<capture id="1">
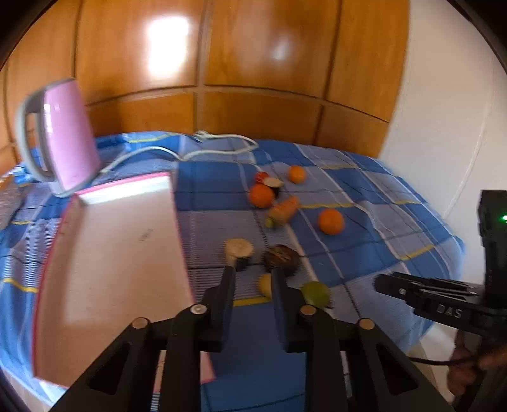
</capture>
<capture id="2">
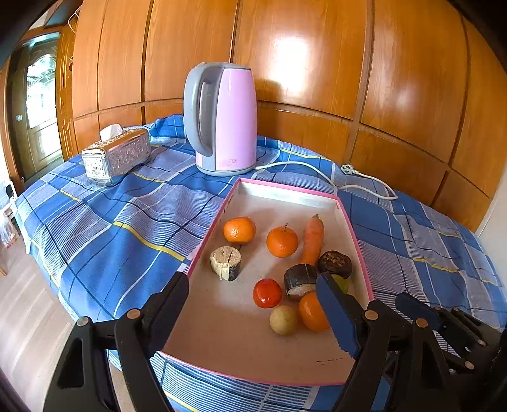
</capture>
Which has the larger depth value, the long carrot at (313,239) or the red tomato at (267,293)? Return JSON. {"answer": "long carrot"}
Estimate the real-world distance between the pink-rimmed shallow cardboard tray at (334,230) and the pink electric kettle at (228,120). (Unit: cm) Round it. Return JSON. {"answer_cm": 27}
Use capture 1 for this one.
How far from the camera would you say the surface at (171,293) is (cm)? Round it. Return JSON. {"answer_cm": 17}
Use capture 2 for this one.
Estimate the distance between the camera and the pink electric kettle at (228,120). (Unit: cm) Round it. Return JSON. {"answer_cm": 33}
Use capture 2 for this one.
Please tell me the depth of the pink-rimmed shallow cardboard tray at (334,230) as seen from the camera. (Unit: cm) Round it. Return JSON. {"answer_cm": 29}
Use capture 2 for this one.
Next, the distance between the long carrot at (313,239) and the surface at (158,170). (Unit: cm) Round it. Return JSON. {"answer_cm": 39}
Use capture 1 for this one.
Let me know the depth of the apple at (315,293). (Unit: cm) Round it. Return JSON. {"answer_cm": 17}
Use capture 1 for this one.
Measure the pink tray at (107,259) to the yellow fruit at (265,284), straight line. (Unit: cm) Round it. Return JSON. {"answer_cm": 19}
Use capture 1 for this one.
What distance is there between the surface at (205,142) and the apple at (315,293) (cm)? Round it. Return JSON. {"answer_cm": 44}
